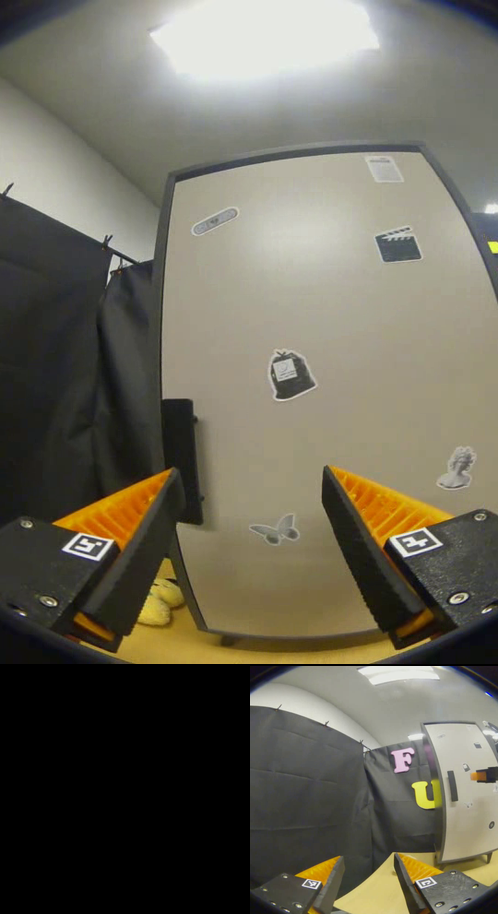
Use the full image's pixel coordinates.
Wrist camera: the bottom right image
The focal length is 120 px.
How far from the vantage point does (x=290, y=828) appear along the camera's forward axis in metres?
0.504

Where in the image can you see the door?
(469, 807)

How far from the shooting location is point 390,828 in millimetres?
1050

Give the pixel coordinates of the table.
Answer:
[374, 895]

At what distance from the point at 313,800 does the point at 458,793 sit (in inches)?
31.81

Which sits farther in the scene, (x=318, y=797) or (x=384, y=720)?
(x=384, y=720)

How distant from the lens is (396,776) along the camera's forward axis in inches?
47.22

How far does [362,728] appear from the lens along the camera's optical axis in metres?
2.261

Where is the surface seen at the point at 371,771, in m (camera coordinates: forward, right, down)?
(1.285, -0.031, -0.231)

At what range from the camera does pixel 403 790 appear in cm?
112.2

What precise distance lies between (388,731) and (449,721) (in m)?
2.283

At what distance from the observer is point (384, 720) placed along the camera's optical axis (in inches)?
80.79

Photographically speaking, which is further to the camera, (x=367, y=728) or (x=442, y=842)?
(x=367, y=728)

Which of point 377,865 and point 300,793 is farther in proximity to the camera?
point 377,865

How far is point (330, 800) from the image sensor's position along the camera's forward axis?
0.816 m

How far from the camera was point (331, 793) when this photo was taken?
2.750ft

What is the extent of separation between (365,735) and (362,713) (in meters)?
0.606

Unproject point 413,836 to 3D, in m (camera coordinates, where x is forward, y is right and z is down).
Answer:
(0.960, 0.368, 0.481)

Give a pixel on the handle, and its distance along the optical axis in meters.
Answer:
[452, 786], 0.404 meters

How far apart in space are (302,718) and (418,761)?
3.946 ft
